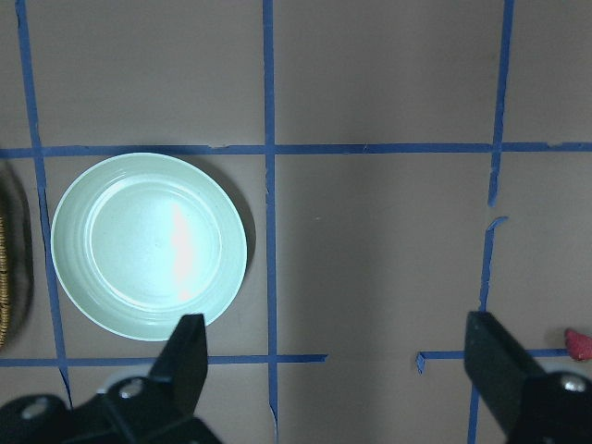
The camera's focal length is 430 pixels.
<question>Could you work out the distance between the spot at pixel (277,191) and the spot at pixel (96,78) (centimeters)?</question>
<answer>21.4</answer>
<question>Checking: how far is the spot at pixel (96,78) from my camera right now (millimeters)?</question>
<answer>435</answer>
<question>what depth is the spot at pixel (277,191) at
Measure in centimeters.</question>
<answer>46.2</answer>
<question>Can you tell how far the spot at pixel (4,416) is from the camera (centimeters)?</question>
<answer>9.5</answer>
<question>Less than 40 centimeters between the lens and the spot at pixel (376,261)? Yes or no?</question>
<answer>No</answer>
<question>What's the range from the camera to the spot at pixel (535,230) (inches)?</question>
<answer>18.9</answer>
